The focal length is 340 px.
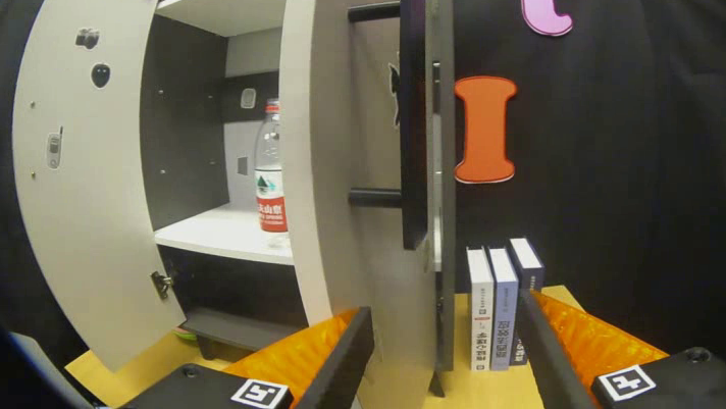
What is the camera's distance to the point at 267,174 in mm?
435

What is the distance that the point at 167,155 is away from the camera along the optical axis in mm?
576

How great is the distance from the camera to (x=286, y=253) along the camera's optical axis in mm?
461

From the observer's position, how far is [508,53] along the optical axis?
769mm

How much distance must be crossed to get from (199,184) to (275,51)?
38.3 centimetres

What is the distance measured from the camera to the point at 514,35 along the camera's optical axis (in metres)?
0.749

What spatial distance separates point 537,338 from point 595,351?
2.7cm

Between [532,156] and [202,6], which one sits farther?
[532,156]

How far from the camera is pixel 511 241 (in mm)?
656

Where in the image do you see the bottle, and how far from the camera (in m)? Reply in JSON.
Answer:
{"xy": [270, 168], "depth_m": 0.431}

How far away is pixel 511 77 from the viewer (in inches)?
30.92

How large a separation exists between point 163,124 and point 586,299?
132.5 centimetres

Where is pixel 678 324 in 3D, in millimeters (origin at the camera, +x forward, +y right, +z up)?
(611, 967, -513)

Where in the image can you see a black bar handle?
(412,97)

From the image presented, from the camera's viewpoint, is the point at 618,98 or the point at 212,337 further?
the point at 618,98

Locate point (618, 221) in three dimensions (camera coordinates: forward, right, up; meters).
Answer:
(0.798, 0.793, -0.091)

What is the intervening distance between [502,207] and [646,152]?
53.0cm

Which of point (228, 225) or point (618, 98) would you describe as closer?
point (228, 225)

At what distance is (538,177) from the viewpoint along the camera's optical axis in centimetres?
84.1
